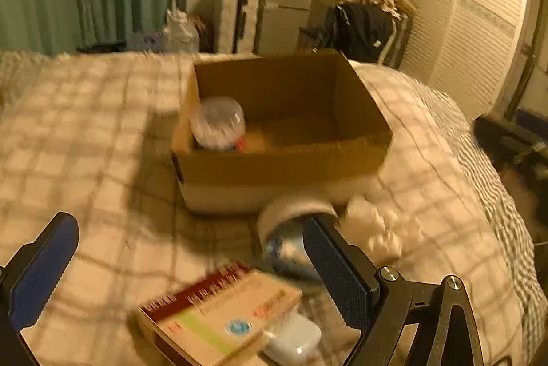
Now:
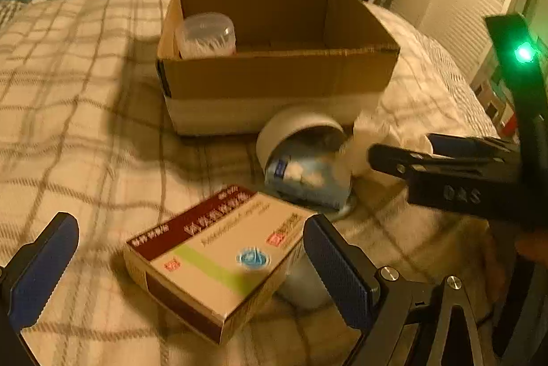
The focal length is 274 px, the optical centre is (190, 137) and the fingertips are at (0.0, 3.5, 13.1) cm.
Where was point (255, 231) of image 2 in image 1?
[245, 305]
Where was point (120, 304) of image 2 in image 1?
[132, 353]
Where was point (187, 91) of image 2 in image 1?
[197, 178]
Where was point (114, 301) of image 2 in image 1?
[127, 351]
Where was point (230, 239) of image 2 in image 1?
[224, 310]
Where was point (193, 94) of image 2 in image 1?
[202, 181]
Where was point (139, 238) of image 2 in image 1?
[151, 305]
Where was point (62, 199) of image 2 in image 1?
[88, 266]
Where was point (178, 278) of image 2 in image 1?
[178, 338]
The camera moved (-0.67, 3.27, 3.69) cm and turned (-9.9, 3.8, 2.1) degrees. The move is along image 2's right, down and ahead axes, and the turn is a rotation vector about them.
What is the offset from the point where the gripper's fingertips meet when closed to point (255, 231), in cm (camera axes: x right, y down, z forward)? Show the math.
In image 1: (245, 305)
Lens distortion: too large to triangulate
Depth by eye ≈ 14.9 cm
Right of the camera ≈ 3.8 cm
Down from the camera ≈ 5.4 cm
From the fingertips = (right, down, depth) - fingertips = (3.8, 5.4, 14.9) - (0.0, 3.5, 13.1) = (3.8, 1.9, 1.8) cm
Between the fingers? no
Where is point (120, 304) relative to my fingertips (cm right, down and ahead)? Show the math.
In image 1: (132, 353)
Lens distortion: too large to triangulate
Depth by eye ≈ 13.1 cm
Right of the camera ≈ -3.9 cm
Down from the camera ≈ 9.4 cm
From the fingertips = (right, down, depth) - fingertips = (-3.9, 9.4, 13.1) - (0.0, 3.5, 13.1) = (-3.9, 5.9, 0.0) cm
Between the fingers? no
